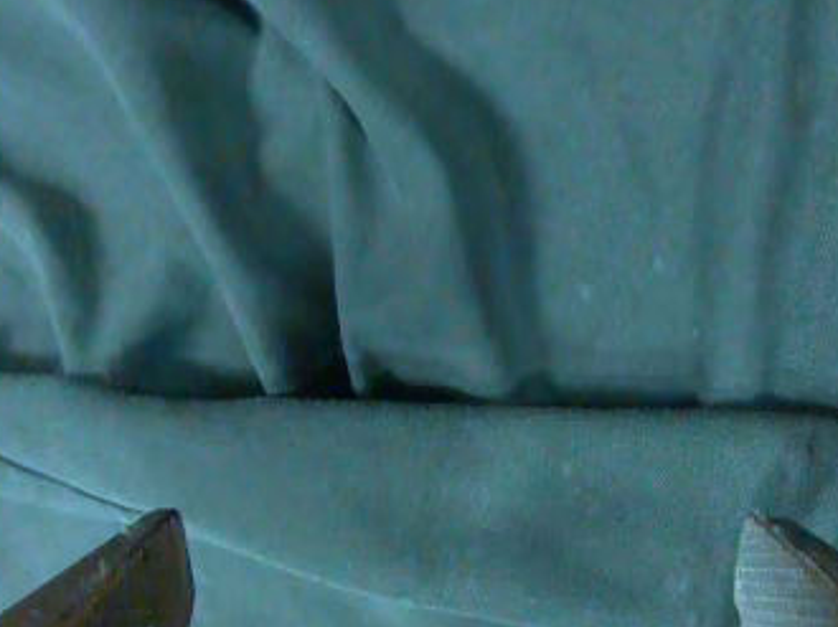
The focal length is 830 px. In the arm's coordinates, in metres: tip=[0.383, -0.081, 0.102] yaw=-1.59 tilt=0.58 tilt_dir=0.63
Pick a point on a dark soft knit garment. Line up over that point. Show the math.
Dark soft knit garment: pixel (341, 199)
Where the gripper would land: (650, 408)
Offset right in the picture: about -0.088 m
Offset up in the picture: about 0.051 m
Picture right, in the arm's axes = (cos(yaw), sin(yaw)) = (cos(-1.59), sin(-1.59)) = (-0.019, -1.000)
Picture up, in the arm's axes = (-sin(yaw), cos(yaw)) = (1.000, -0.019)
Move = offset right * picture right + offset up * picture up = -0.088 * (-0.019, -1.000) + 0.051 * (1.000, -0.019) = (0.053, 0.087) m
New position = tip + move = (0.383, -0.081) + (0.053, 0.087) = (0.436, 0.006) m
Length of the move = sqrt(0.053^2 + 0.087^2) = 0.102 m
Lined up to begin with (within 0.02 m)? 0.102 >= 0.02, so no
